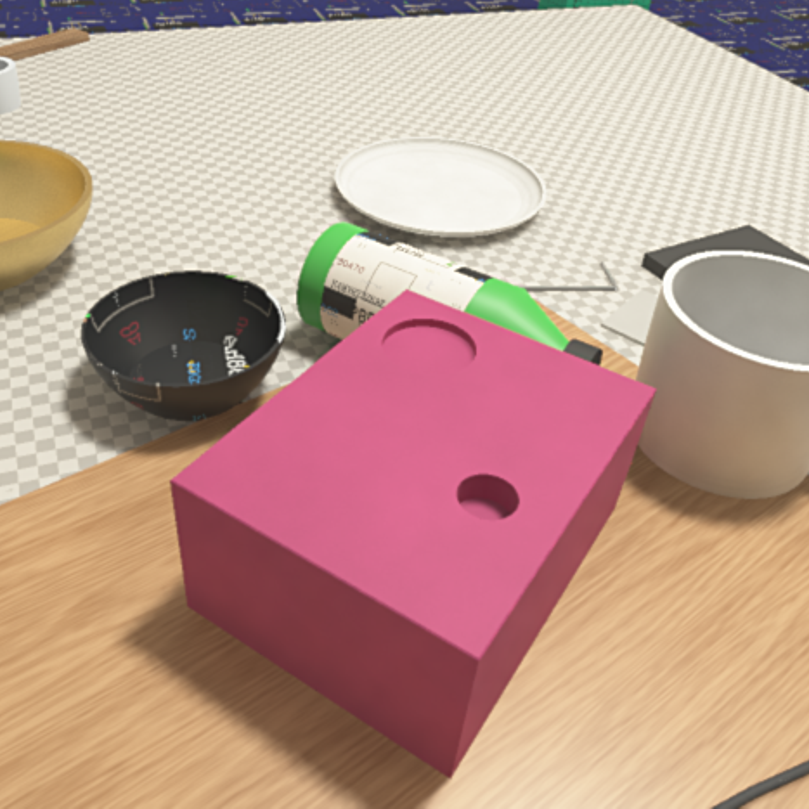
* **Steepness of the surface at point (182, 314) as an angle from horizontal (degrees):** 60
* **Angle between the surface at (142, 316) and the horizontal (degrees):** 63
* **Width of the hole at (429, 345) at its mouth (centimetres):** 3.7
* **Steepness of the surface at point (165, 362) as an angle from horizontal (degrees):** 0
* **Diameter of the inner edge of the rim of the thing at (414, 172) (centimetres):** 13.6
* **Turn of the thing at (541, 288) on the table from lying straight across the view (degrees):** 7
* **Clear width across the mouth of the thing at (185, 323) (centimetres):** 8.8
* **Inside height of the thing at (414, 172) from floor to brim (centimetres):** 0.9
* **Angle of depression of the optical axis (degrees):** 40
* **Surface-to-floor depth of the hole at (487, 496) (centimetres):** 1.2
